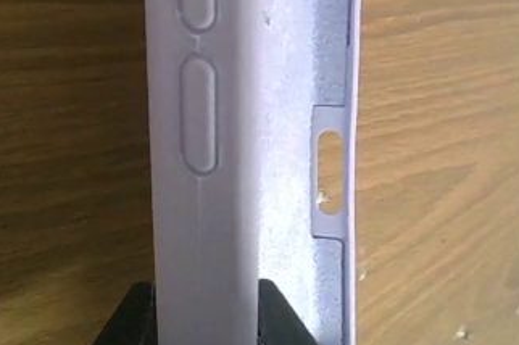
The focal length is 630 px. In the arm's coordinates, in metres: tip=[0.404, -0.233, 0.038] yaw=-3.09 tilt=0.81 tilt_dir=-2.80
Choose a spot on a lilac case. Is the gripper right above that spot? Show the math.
Lilac case: pixel (220, 23)
Spot straight below the gripper: (111, 267)
Gap right in the image ~ -0.017 m, after correcting for the viewing angle (in raw pixels, the point is right of the landing spot)
Gap up in the image ~ 0.048 m
Image right, in the arm's axes = (cos(yaw), sin(yaw)) = (cos(-3.09), sin(-3.09)) = (-0.999, -0.052)
Image up, in the arm's axes = (-sin(yaw), cos(yaw)) = (0.052, -0.999)
Move = gap right * image right + gap up * image up = -0.017 * (-0.999, -0.052) + 0.048 * (0.052, -0.999) = (0.019, -0.047) m
New position = tip + move = (0.404, -0.233) + (0.019, -0.047) = (0.423, -0.280) m
Distance to move = sqrt(0.019**2 + (-0.047)**2) = 0.051 m
Lined up (within 0.02 m)? 0.051 >= 0.02, so no
